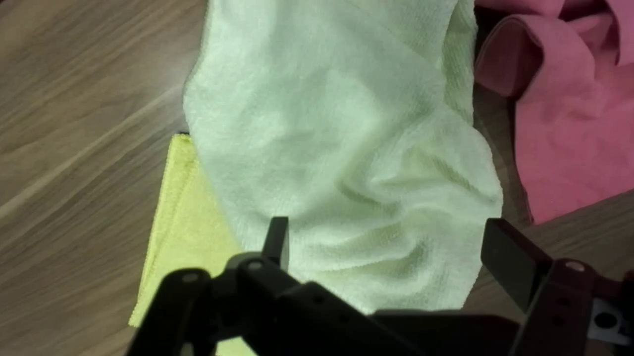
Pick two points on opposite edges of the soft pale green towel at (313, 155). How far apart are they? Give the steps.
True size ≈ 17.7 cm
Opposite edges: (198, 155), (490, 155)
Size in pixels = 490 - 198 = 292 px
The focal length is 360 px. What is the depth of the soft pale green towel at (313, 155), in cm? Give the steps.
Distance from the camera = focal length * true size / size in pixels = 360 * 17.7 / 292 = 21.8 cm
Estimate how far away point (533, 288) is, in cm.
12.5
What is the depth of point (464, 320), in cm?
9.4
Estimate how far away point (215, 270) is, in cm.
26.8
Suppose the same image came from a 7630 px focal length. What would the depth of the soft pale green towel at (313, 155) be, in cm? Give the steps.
Distance from the camera = focal length * true size / size in pixels = 7630 * 17.7 / 292 = 462.5 cm
